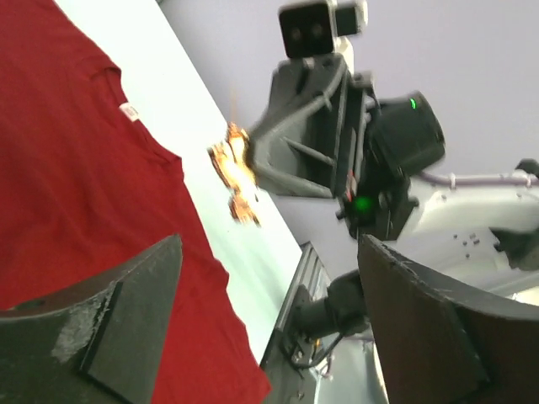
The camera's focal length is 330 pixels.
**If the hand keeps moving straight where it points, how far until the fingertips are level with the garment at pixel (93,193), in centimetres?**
roughly 13.3cm

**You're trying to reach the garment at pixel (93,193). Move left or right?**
left

